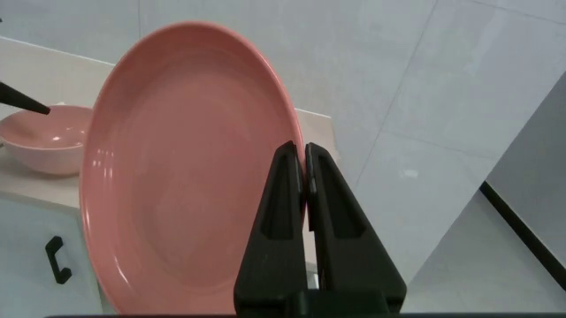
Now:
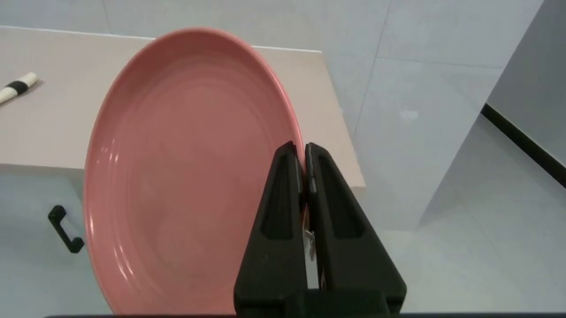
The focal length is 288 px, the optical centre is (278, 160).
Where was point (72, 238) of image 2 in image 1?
[61, 269]
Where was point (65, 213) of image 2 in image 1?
[62, 244]
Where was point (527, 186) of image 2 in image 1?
[519, 275]
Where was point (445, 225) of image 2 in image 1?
[431, 302]
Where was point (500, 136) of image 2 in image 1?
[496, 217]
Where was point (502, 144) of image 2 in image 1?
[498, 226]
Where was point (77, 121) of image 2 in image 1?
hidden
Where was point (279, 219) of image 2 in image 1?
on the gripper
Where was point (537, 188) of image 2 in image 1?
[529, 278]
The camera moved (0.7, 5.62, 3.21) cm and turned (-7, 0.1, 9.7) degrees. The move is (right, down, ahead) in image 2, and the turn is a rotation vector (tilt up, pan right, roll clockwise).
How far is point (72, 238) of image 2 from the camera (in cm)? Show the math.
Same point in image 1: (61, 269)
Lens distortion: small
Without the rotation = (61, 269) rotated by (7, -0.1, -9.7) degrees = (88, 264)
Parallax in y = 264 − 238 = 26 px
Pixels from centre = 264 − 160 = 104 px
Depth = (focal length × move down − pixels from centre × move ahead) ÷ parallax = (288 × 5.62 − 104 × 3.21) ÷ 26 = (1618.56 − 333.84) ÷ 26 = 1284.72 ÷ 26 = 49.4 cm
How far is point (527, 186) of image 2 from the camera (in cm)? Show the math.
Same point in image 1: (519, 275)
Lens distortion: too large to triangulate
Estimated depth ≈ 144.5 cm
